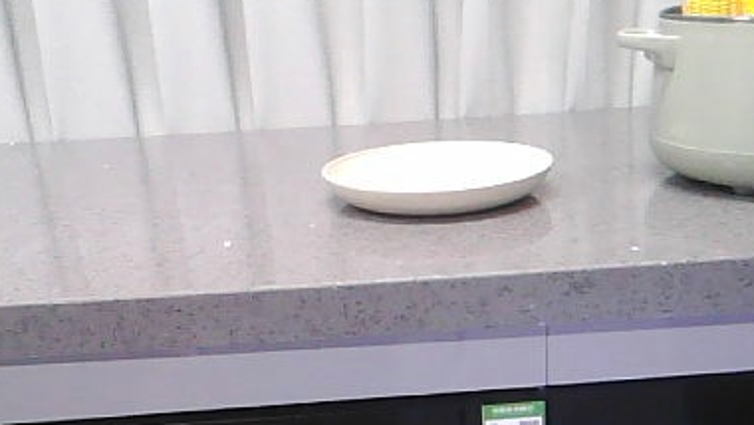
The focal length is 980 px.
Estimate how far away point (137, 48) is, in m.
1.21
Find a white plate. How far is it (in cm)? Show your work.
Position in the image: (419, 175)
Edge pixels: (324, 177), (544, 177)
Apparent span = 544 - 324 = 220 px
True span ≈ 19.0 cm
Distance = focal length · true span / apparent span = 980 · 19.0 / 220 = 84.6 cm
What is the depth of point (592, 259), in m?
0.66
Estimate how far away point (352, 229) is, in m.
0.77
